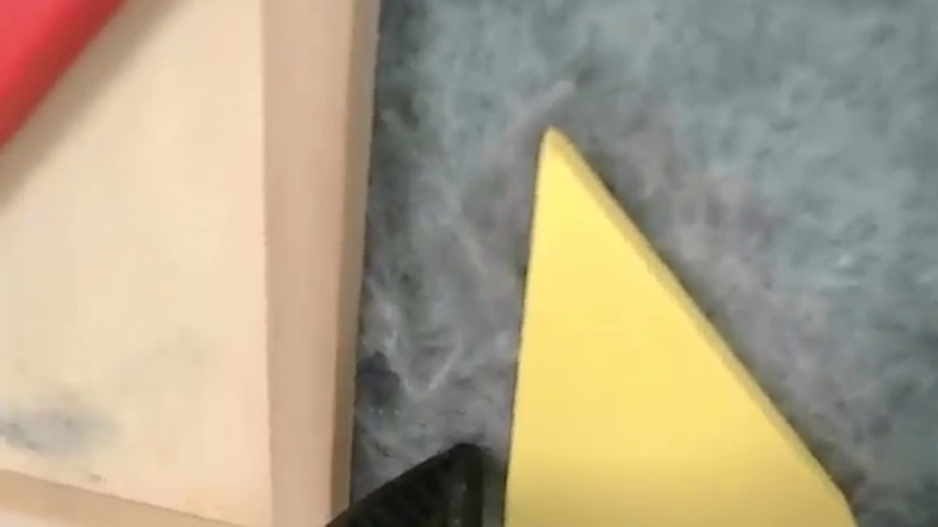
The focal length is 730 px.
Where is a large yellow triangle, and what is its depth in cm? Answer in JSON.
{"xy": [667, 490], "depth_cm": 11.2}
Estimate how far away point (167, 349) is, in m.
0.116
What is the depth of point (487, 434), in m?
0.117
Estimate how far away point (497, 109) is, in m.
0.090
